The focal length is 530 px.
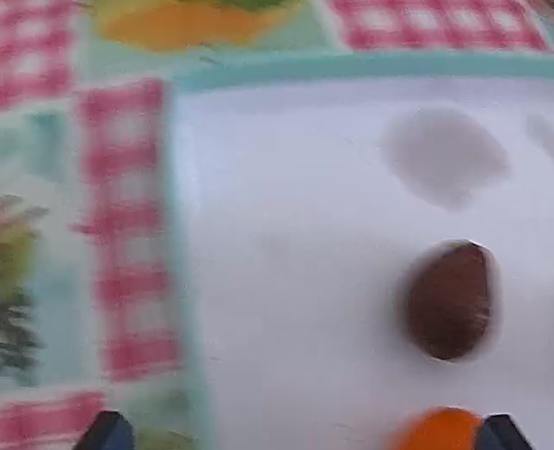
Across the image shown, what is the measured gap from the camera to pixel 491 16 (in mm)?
261

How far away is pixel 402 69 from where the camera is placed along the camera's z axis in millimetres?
212

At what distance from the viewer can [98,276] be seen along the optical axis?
0.622ft

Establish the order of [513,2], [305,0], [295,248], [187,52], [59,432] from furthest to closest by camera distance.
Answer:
1. [513,2]
2. [305,0]
3. [187,52]
4. [295,248]
5. [59,432]

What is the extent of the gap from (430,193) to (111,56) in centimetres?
15.3

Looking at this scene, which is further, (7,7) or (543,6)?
(543,6)

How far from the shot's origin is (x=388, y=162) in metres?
0.215

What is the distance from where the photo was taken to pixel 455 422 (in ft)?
0.487

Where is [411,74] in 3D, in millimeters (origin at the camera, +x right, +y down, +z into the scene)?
(57, -65, 214)

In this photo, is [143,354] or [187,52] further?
[187,52]

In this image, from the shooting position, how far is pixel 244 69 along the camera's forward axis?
195mm

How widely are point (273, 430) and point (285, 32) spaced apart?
6.89 inches

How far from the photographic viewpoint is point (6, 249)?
19.0cm

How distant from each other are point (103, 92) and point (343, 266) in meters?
0.126

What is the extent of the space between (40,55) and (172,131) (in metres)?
0.099

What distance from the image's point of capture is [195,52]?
229mm

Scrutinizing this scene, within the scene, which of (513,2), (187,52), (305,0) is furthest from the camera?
(513,2)

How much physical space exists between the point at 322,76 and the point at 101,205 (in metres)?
0.101

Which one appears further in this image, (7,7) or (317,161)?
(7,7)

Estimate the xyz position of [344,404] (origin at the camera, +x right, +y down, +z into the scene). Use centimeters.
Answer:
(2.3, 6.2, 17.5)

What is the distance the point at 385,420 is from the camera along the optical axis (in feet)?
0.569

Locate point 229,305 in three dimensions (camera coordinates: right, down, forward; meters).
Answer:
(-0.017, 0.028, 0.185)

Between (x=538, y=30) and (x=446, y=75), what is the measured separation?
9.8 centimetres
